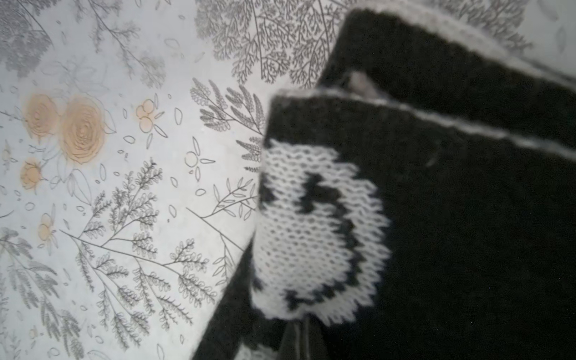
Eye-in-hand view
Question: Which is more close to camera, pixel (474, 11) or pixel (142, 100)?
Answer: pixel (474, 11)

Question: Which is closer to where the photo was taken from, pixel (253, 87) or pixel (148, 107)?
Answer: pixel (253, 87)

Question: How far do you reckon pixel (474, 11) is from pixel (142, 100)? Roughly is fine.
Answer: 7 inches

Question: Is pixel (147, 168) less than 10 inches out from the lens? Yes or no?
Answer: yes

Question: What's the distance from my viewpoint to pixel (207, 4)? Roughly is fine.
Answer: 5 inches

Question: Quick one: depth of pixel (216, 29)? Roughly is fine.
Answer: 5 inches

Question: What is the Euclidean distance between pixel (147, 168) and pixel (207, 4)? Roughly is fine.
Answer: 4 inches

